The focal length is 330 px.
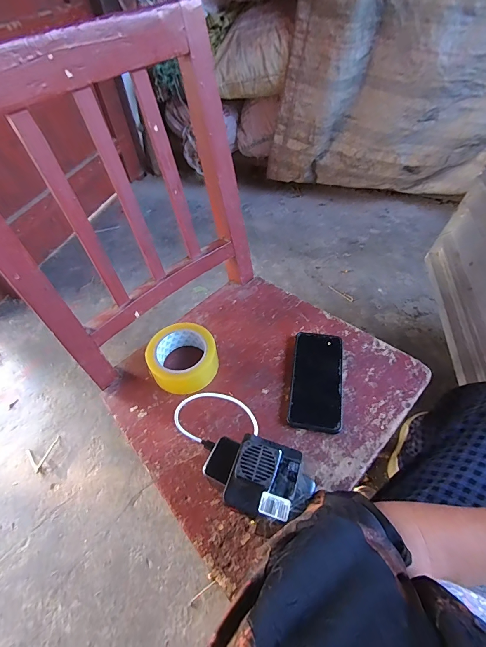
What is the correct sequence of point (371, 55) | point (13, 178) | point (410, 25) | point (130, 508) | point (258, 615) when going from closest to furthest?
1. point (258, 615)
2. point (13, 178)
3. point (130, 508)
4. point (410, 25)
5. point (371, 55)

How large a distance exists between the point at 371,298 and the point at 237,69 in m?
1.078

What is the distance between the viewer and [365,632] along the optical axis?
0.180 meters

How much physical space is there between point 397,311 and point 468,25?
918mm

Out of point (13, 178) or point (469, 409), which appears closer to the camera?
point (13, 178)

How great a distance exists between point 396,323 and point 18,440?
1274 millimetres

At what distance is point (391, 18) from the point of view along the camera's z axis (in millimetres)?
1103

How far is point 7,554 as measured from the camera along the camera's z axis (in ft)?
2.558

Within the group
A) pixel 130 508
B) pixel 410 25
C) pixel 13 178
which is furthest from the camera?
pixel 410 25

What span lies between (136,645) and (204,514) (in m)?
0.545

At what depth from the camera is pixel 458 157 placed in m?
1.357

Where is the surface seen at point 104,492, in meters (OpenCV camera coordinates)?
(-0.366, 0.448, 0.863)

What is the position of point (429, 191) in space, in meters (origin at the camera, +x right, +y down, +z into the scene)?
(0.879, -0.626, 1.538)

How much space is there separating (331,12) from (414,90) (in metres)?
0.394

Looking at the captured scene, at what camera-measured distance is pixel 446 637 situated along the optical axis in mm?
196

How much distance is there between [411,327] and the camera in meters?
1.136

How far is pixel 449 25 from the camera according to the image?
1.034 meters

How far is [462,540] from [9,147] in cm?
59.0

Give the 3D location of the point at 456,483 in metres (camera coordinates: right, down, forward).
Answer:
(0.271, 0.203, 0.413)

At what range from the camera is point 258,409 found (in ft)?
1.611

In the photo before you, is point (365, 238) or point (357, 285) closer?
point (357, 285)

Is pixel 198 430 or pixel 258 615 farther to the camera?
pixel 198 430

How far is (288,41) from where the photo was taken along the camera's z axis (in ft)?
3.947
